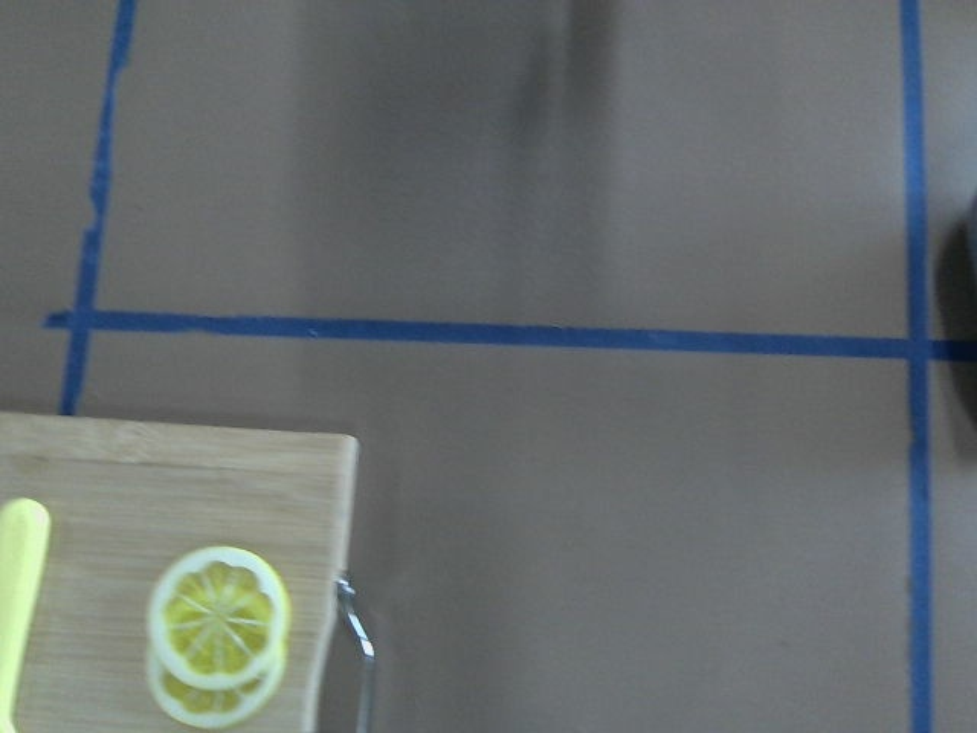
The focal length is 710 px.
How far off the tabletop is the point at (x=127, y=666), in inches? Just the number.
0.8
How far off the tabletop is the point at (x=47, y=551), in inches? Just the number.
0.8
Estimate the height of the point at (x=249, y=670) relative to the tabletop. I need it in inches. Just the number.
0.7
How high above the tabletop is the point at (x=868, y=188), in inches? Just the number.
0.0
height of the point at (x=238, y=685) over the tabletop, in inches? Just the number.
0.7
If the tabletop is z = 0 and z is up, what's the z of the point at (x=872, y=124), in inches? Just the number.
0.0
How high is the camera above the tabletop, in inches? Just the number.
13.1
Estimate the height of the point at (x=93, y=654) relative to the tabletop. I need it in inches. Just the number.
0.8
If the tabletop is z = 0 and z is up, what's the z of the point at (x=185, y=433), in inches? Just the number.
0.7
